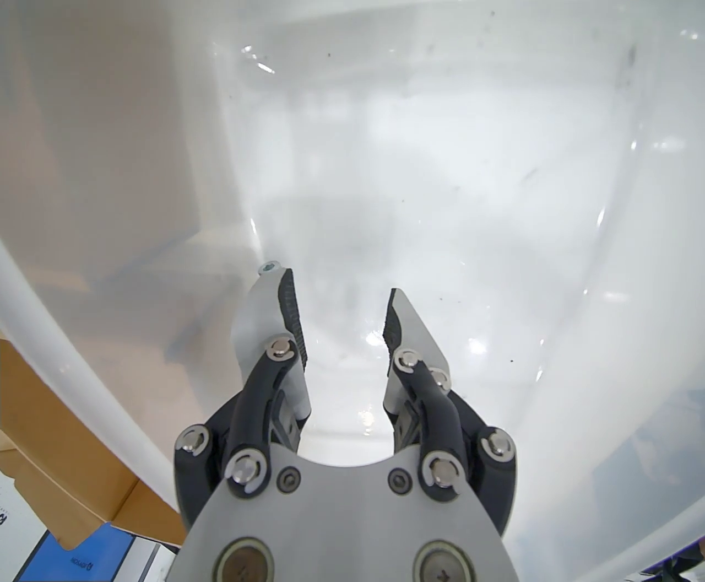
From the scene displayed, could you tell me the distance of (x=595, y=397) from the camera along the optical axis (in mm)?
168

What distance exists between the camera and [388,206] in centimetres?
12.4

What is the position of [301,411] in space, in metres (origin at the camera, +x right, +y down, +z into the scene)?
(-0.015, 0.042, 0.097)

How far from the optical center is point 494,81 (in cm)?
9.5

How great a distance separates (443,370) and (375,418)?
137 millimetres

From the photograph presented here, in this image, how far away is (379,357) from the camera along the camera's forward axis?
174 mm

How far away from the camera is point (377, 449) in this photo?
23.1cm

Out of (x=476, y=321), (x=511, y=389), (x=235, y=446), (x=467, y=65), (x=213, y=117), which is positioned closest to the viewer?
(x=235, y=446)

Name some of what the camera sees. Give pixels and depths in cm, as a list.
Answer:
- glossy desk [440,193]: 11.8 cm

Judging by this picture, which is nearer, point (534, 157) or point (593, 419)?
point (534, 157)

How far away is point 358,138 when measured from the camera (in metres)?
0.111

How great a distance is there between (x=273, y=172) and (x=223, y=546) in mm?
131

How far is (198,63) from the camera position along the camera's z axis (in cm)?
10.4

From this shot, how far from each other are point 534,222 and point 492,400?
12.6 cm

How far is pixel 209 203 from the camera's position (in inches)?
5.17

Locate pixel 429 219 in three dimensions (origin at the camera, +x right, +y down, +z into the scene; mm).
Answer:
(41, -37, 125)

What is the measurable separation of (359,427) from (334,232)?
0.540 ft

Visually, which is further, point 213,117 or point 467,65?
point 213,117
